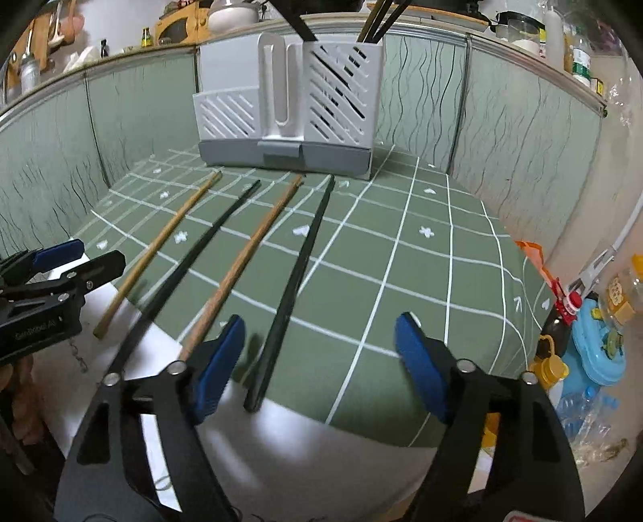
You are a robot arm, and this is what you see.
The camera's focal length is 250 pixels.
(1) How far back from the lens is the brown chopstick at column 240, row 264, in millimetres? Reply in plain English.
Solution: The camera sees the brown chopstick at column 240, row 264 at a depth of 169 mm.
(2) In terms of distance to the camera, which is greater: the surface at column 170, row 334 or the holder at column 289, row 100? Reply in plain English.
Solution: Given the surface at column 170, row 334 and the holder at column 289, row 100, the farther one from the lens is the holder at column 289, row 100.
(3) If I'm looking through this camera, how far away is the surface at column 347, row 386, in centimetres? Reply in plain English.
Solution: The surface at column 347, row 386 sits 11.1 cm from the camera.
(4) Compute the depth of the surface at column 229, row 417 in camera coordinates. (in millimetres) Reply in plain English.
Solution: From the viewpoint of this photo, the surface at column 229, row 417 is 96 mm away.
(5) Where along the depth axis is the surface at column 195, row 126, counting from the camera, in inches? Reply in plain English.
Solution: The range from the camera to the surface at column 195, row 126 is 31.3 in.
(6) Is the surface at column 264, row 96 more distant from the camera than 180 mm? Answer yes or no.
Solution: Yes
